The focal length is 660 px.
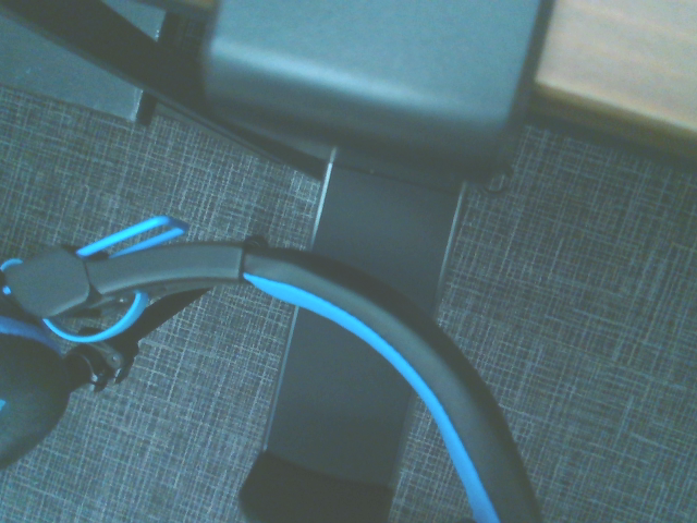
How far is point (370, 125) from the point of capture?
90mm

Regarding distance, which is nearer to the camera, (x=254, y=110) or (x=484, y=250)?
(x=254, y=110)

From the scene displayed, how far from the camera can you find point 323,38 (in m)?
0.089

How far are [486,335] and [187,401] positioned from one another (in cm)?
38.4

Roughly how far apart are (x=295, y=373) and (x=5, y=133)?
83.2cm

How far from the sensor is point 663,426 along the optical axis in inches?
31.04

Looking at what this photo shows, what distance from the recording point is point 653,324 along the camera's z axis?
2.562ft

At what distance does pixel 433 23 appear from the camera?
8.8 centimetres

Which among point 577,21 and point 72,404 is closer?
point 577,21

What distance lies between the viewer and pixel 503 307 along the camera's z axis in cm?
79.9

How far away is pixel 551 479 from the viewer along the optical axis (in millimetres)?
808

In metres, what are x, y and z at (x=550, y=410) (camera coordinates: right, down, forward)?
(0.242, 0.187, 0.801)

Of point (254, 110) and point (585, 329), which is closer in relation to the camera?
point (254, 110)

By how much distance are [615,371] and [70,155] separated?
72.9cm

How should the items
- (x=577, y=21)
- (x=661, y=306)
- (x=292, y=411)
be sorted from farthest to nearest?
(x=661, y=306) → (x=292, y=411) → (x=577, y=21)

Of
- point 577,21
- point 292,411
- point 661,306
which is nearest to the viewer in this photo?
point 577,21

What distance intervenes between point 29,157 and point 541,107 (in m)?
0.897

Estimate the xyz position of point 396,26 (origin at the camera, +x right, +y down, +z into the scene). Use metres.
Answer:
(0.006, -0.031, 0.089)

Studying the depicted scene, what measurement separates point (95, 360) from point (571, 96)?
0.448m

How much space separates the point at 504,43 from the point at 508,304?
0.736 m

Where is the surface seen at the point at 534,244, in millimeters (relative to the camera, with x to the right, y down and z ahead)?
(219, -13, 788)

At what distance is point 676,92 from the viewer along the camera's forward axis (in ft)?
0.286

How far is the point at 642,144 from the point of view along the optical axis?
0.306 feet
